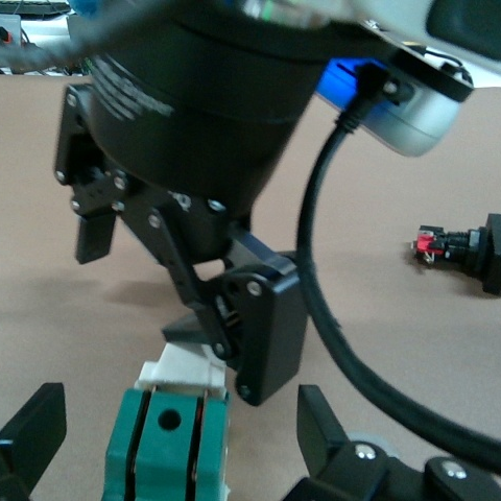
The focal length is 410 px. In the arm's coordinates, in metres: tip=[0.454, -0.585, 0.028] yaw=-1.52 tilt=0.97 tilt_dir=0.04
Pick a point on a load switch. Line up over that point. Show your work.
Load switch: at (170, 450)
Going straight down, the gripper lands at: (181, 408)
Gap right in the picture ≈ -0.003 m
Gap up in the picture ≈ -0.022 m
Picture right, in the arm's axes = (cos(yaw), sin(yaw)) = (cos(-1.52), sin(-1.52)) = (0.051, -0.999)
Picture up, in the arm's axes = (-sin(yaw), cos(yaw)) = (0.999, 0.051)
Move = gap right × picture right + gap up × picture up = -0.003 × (0.051, -0.999) + (-0.022) × (0.999, 0.051) = (-0.022, 0.002) m
New position = tip + move = (0.454, -0.585) + (-0.022, 0.002) = (0.432, -0.583) m
Length of the move = √((-0.022)² + 0.002²) = 0.022 m
Lined up already (within 0.02 m)? 0.022 ≥ 0.02, so no
